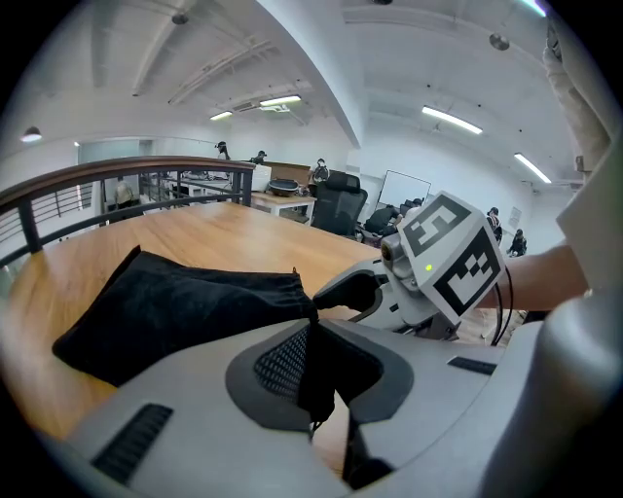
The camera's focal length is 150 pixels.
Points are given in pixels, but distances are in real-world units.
the point at (419, 195) → the point at (354, 222) length ... 10.4 ft.
the point at (424, 145) → the point at (408, 198) length ... 5.1 ft.
the point at (381, 142) → the point at (282, 249) length ... 14.6 ft.
the point at (354, 222) observed depth ... 4.8 ft.
camera-to-point at (408, 198) distance ... 11.1 ft.
estimated depth of the point at (381, 142) ... 10.6 ft.
camera depth of the point at (424, 145) ... 9.3 ft.
the point at (282, 249) distance to camera ... 1.3 ft.
